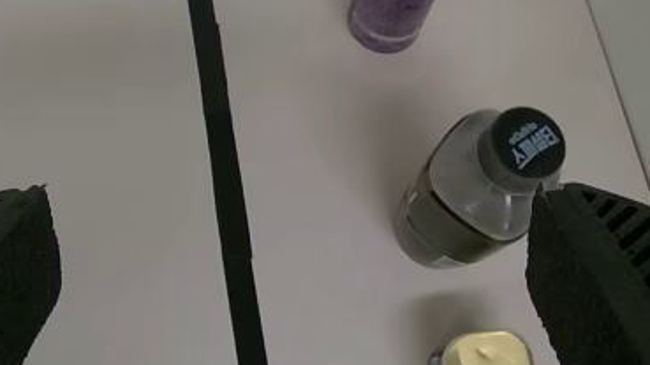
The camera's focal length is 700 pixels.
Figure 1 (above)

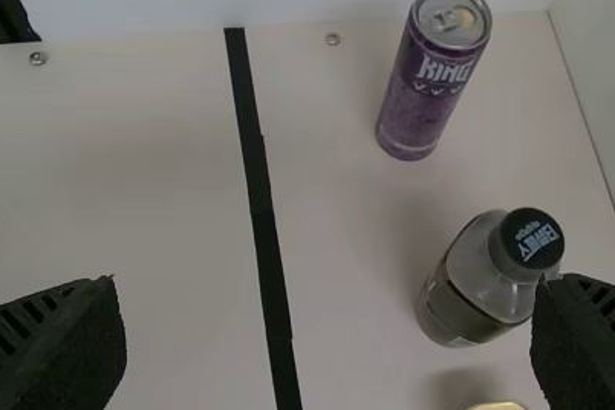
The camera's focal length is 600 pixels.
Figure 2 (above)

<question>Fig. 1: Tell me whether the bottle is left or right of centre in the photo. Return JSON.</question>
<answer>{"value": "right"}</answer>
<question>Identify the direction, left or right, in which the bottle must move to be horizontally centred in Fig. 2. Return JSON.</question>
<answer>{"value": "left"}</answer>
